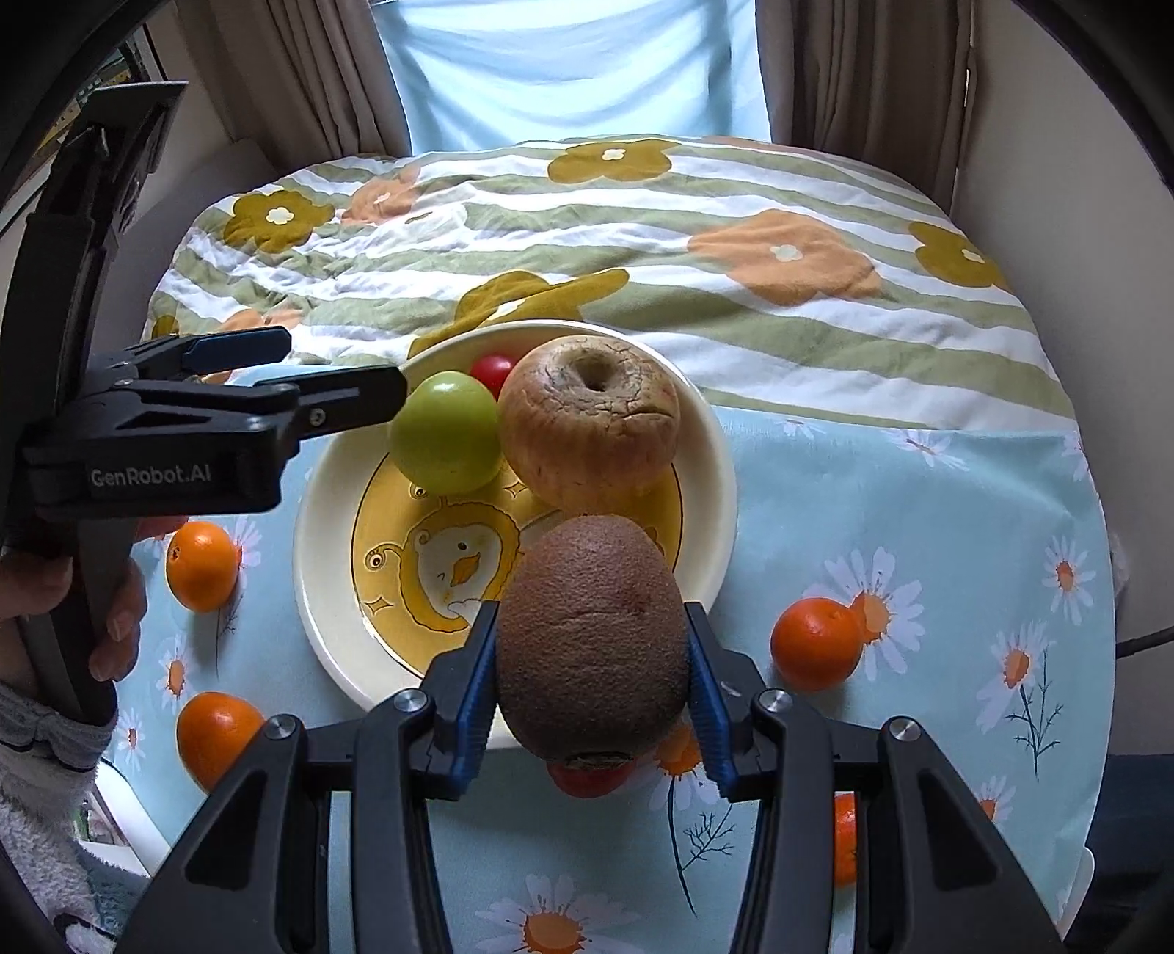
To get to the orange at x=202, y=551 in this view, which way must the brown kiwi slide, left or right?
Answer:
left
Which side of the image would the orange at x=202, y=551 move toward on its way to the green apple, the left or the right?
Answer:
right
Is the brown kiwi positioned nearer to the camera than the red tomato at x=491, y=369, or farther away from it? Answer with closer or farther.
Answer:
closer
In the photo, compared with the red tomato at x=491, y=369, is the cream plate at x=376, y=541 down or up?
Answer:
down
